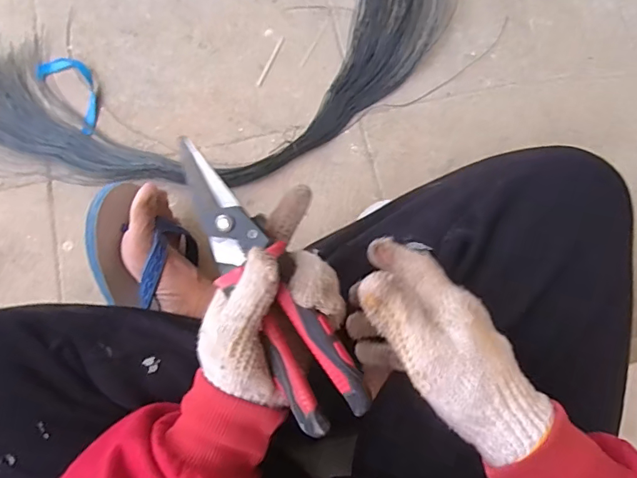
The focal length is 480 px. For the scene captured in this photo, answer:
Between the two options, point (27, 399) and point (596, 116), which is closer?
point (27, 399)

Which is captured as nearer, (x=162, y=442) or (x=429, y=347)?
(x=429, y=347)

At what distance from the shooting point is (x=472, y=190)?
1.241 ft

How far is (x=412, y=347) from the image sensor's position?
0.912ft

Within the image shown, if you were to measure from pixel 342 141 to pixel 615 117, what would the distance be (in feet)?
1.16

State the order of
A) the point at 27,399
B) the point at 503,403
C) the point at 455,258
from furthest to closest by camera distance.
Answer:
the point at 27,399 → the point at 455,258 → the point at 503,403

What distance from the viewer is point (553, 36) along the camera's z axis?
637 millimetres

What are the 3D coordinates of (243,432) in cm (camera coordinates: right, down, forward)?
(-5.1, 13.3, 33.3)

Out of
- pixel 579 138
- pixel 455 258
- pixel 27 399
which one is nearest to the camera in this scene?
pixel 455 258

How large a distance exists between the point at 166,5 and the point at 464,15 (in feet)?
1.36

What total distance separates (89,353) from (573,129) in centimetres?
60.0

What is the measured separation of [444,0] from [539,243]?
0.45 metres

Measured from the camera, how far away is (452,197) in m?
0.39

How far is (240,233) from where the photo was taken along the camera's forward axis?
1.087ft

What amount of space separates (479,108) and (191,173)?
432 mm

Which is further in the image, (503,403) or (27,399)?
(27,399)

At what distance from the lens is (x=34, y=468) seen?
0.40m

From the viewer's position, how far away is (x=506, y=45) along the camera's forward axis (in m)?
0.64

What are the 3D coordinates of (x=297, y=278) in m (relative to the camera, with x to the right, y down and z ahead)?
(-0.013, 0.026, 0.314)

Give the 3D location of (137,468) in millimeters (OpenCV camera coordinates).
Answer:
(-119, 152, 321)

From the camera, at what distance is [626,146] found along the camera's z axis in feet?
1.95

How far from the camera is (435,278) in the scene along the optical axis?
0.32 meters

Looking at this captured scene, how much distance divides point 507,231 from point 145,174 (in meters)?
0.43
